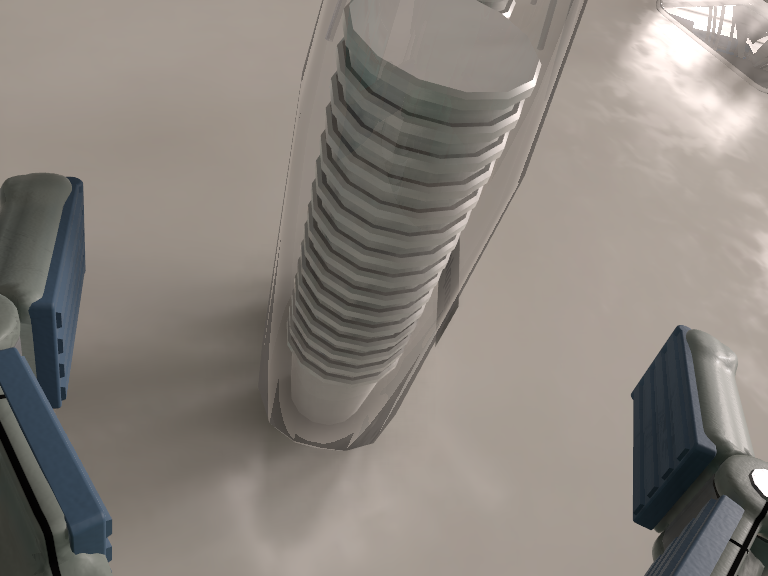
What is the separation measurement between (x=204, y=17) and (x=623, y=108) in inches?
13.44

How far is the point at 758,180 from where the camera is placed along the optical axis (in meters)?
0.462

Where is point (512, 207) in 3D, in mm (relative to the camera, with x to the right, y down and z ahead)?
(83, -52, 369)

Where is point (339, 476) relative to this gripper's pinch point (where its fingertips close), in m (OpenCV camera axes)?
(-0.019, 0.076, 0.110)

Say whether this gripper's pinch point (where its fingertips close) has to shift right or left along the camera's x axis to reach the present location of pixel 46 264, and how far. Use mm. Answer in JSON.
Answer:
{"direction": "left", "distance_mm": 53}

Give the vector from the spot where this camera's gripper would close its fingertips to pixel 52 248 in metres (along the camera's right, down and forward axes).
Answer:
(-0.054, -0.008, -0.034)

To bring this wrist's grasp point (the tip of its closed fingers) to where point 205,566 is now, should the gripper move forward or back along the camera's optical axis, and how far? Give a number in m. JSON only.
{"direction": "forward", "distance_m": 0.079}

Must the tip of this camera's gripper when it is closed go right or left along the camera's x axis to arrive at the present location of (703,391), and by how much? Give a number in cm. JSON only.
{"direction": "right", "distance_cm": 5.9}

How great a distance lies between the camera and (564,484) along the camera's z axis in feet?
0.848

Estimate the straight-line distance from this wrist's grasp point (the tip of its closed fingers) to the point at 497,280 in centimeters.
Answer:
20.9

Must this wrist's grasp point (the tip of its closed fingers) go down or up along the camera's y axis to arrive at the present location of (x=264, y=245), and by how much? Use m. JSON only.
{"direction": "up", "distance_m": 0.024}

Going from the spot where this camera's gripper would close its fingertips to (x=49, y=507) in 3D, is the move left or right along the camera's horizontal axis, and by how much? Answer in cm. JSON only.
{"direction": "left", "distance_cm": 3.5}

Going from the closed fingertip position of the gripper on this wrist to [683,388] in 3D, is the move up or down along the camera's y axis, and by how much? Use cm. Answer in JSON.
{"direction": "down", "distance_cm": 1.7}

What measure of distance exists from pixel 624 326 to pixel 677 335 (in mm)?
214

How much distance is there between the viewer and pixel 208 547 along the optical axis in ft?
0.688

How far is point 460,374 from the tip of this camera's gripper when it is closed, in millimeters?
164

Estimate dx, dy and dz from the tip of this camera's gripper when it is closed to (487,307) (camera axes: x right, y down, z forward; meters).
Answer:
(0.056, 0.009, 0.185)

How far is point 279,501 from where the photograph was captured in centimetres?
22.5

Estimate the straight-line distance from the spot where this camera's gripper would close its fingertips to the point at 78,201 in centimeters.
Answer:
6.4

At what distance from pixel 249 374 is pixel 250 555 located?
2.96 inches
